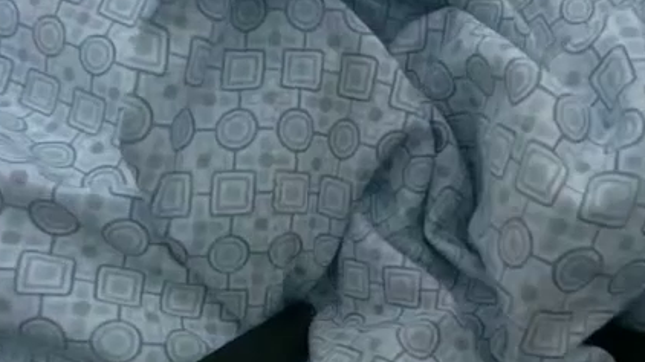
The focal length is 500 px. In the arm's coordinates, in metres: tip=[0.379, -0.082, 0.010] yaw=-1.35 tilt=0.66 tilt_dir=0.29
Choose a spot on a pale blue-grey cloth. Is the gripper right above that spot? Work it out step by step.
Pale blue-grey cloth: at (500, 153)
Going straight down, the gripper lands at: (442, 326)
Offset right in the image ≈ 0.010 m
Offset up in the image ≈ 0.024 m
Image right, in the arm's axes = (cos(yaw), sin(yaw)) = (cos(-1.35), sin(-1.35)) = (0.219, -0.976)
Image up, in the arm's axes = (-sin(yaw), cos(yaw)) = (0.976, 0.219)
Move = offset right × image right + offset up × image up = 0.010 × (0.219, -0.976) + 0.024 × (0.976, 0.219) = (0.026, -0.005) m
Goal = tip + move = (0.379, -0.082) + (0.026, -0.005) = (0.405, -0.087) m
Distance to move = √(0.026² + (-0.005)²) = 0.026 m
Lined up (within 0.02 m)? 0.026 ≥ 0.02, so no
